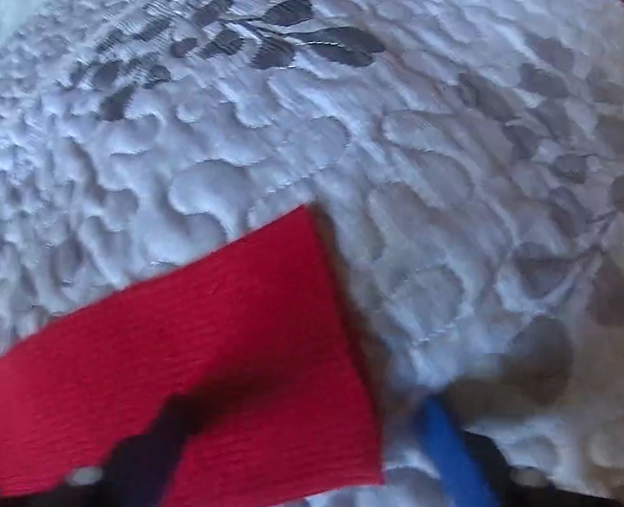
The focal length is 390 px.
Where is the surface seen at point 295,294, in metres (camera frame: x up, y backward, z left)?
(-0.012, -0.115, 0.005)

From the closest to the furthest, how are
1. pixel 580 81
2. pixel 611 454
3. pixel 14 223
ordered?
pixel 611 454
pixel 580 81
pixel 14 223

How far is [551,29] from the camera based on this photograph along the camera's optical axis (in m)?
0.124

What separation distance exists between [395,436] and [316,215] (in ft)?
0.232

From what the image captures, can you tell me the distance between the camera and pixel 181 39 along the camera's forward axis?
0.164 m

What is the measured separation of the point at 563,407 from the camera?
0.296 feet

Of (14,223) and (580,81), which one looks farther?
(14,223)

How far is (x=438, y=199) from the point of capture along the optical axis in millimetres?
115

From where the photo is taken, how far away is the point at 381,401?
0.103 metres

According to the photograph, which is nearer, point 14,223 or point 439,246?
point 439,246

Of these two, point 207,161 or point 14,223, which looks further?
point 14,223

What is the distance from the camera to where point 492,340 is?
3.96 inches

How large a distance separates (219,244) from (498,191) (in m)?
0.092

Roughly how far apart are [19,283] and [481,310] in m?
0.196

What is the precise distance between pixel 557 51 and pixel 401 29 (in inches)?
2.63

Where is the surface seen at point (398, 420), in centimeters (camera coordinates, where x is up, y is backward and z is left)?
(-4.7, -10.0, -2.5)

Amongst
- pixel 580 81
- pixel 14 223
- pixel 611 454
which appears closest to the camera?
pixel 611 454

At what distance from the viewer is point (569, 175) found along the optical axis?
0.353 ft

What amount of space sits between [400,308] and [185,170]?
91 millimetres

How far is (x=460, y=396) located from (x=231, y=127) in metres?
0.120

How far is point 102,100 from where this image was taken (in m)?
0.166

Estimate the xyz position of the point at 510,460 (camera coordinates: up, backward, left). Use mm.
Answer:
(-58, -90, -59)

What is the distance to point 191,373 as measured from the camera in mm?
113
